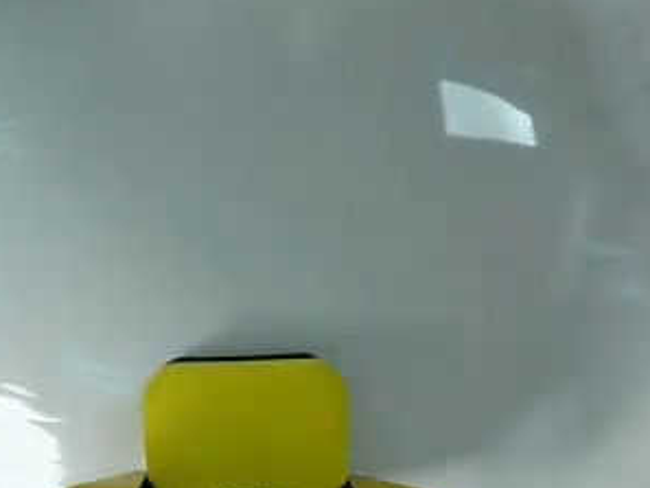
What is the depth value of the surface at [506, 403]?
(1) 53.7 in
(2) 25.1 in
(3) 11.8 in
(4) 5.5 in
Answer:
(4)
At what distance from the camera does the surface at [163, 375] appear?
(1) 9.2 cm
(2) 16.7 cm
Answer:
(1)
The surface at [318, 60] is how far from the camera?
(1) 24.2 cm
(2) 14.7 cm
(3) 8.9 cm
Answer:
(2)
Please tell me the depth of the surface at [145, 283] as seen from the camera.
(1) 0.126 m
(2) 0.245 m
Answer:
(1)
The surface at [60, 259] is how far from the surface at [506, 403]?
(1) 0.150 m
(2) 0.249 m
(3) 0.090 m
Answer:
(1)
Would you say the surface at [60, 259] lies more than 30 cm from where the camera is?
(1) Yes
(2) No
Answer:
(2)
